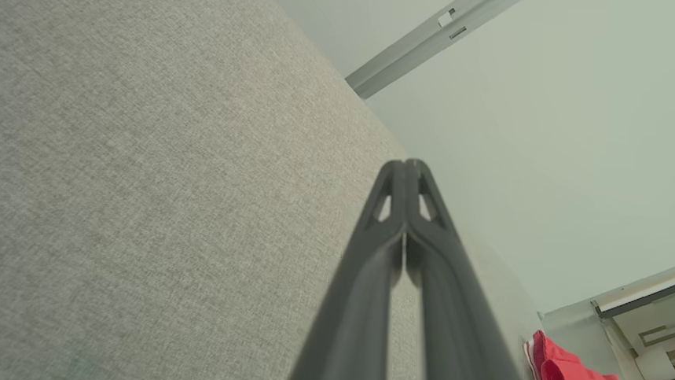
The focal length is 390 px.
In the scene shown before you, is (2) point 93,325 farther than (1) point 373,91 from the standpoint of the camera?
No

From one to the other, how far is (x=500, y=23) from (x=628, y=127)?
0.40 metres

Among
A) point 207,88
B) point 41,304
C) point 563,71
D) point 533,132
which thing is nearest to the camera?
point 41,304

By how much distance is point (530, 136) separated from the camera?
818 mm

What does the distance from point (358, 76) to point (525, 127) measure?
390 millimetres

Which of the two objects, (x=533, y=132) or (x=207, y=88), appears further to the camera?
(x=533, y=132)

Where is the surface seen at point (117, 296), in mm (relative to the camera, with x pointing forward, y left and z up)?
(174, 89, -43)

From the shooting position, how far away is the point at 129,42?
0.22 meters

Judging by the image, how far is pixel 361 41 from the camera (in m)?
0.72

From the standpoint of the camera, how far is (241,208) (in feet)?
0.78

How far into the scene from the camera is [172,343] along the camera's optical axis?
18.3 cm

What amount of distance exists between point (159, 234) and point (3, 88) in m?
0.09

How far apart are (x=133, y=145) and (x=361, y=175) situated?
200 mm

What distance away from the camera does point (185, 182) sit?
21.7 cm

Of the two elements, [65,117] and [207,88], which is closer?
[65,117]

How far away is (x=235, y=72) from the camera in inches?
11.23

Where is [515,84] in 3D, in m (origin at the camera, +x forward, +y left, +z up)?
(0.744, -0.371, 0.220)

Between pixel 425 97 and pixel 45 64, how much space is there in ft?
2.30

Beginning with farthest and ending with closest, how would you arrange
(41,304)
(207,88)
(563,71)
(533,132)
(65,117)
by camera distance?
(533,132) > (563,71) > (207,88) > (65,117) > (41,304)

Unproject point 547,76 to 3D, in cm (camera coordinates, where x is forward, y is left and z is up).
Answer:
(72.2, -43.2, 23.3)

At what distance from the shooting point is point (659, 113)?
29.01 inches

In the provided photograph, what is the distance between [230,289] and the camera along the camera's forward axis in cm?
21.2

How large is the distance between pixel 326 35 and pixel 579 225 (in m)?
0.82
